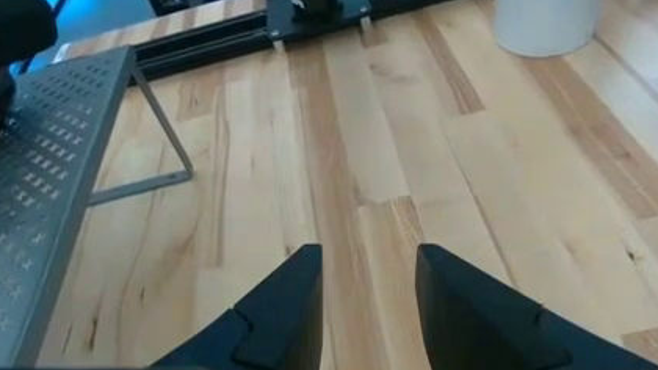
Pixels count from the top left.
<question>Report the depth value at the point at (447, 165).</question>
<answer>0.415 meters</answer>
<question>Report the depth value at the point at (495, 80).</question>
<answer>0.478 meters</answer>
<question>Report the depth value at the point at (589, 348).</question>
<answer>0.063 meters</answer>
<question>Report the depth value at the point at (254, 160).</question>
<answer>0.475 meters</answer>
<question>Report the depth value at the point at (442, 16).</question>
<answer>0.586 meters</answer>
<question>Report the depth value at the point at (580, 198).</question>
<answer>0.363 meters</answer>
